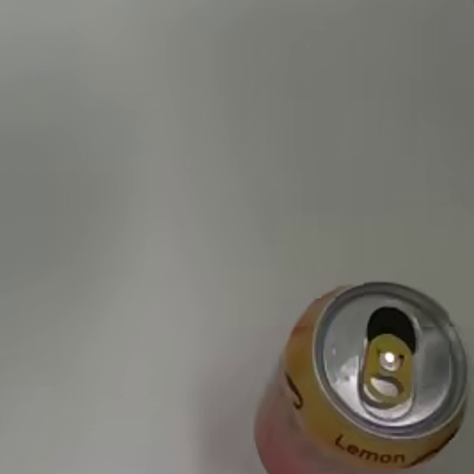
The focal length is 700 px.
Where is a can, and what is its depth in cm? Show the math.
Pixel: (352, 391)
Edge pixels: (309, 305), (398, 469)
Size in the image = √((398 − 309)² + (469 − 305)²) = 187 px
Physical size ≈ 6.1 cm
Distance from the camera = focal length × physical size ÷ size in the image = 700 × 6.1 ÷ 187 = 22.8 cm
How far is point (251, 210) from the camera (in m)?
0.406
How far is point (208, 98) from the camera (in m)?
0.449
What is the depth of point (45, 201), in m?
0.395
